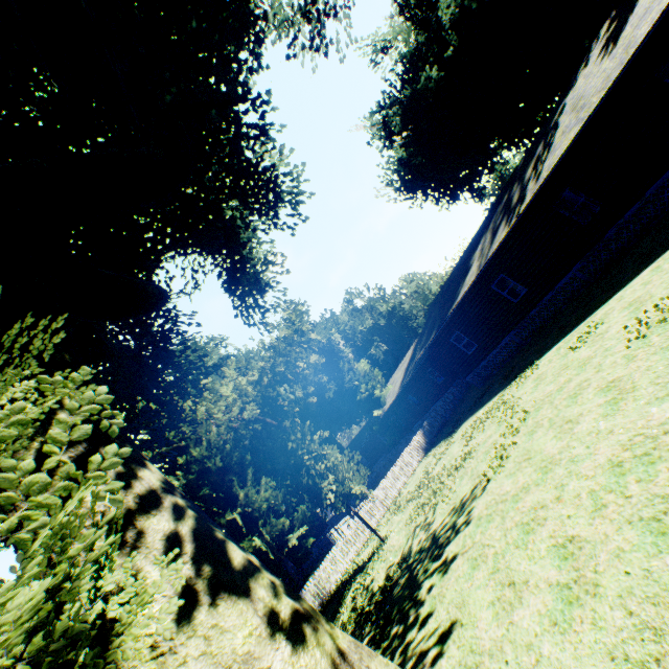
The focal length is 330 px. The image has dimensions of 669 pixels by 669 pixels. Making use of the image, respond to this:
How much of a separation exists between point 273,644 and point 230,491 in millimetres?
30706

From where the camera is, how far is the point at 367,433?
42688mm

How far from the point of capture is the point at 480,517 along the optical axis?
8.18 m

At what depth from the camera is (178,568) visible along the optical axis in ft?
6.19

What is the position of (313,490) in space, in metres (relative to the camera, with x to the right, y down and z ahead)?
(-0.96, 7.01, 15.01)

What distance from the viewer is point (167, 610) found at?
1694 mm

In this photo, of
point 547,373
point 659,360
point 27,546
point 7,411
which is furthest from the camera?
point 547,373

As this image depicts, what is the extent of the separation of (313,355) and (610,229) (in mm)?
28255

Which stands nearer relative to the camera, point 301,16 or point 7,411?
point 7,411

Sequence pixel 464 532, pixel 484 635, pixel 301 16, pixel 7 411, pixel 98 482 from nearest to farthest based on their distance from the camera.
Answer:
pixel 98 482 < pixel 7 411 < pixel 484 635 < pixel 464 532 < pixel 301 16

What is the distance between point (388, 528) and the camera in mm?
16688

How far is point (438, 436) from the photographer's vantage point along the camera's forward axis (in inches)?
950

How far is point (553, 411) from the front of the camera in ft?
29.2

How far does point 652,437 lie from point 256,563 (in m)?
6.10

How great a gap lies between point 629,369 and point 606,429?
1.73 m

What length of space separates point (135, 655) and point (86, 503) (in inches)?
75.2

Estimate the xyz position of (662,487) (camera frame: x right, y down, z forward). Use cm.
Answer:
(408, 191, 417)

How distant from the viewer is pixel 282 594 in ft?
14.7

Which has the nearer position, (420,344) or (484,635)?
(484,635)

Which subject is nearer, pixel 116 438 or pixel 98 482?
pixel 98 482

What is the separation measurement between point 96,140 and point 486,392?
2619 centimetres

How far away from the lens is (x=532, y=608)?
4.61 metres

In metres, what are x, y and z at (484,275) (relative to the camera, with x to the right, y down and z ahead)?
(8.54, -3.36, 19.05)
